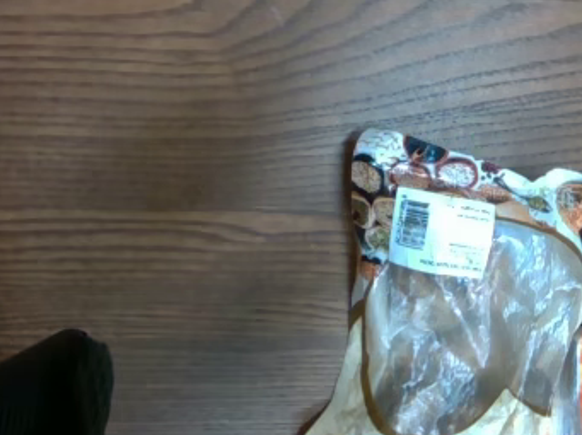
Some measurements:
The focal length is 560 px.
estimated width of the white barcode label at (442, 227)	4.8 centimetres
